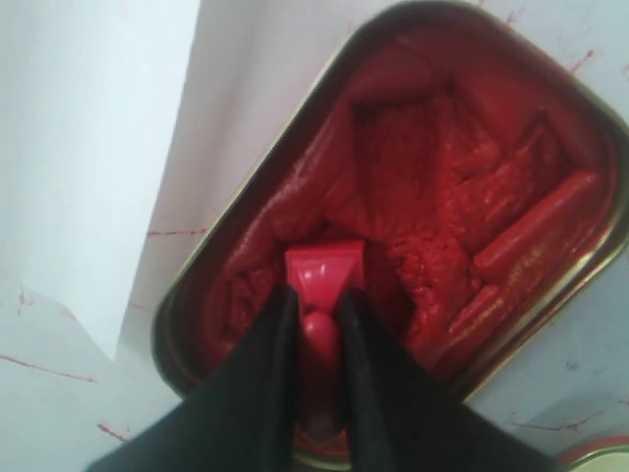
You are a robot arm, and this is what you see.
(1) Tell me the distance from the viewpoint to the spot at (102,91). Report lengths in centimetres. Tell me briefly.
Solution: The spot at (102,91) appears at a camera distance of 13.0 centimetres.
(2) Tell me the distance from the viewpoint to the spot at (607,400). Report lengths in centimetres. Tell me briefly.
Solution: The spot at (607,400) appears at a camera distance of 13.7 centimetres.
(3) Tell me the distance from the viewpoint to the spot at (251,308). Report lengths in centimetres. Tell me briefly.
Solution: The spot at (251,308) appears at a camera distance of 12.8 centimetres.
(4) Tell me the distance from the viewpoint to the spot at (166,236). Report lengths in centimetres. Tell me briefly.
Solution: The spot at (166,236) appears at a camera distance of 13.7 centimetres.
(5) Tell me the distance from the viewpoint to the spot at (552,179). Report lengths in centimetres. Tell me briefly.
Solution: The spot at (552,179) appears at a camera distance of 11.4 centimetres.
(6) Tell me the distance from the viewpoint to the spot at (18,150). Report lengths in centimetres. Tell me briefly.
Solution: The spot at (18,150) appears at a camera distance of 13.8 centimetres.
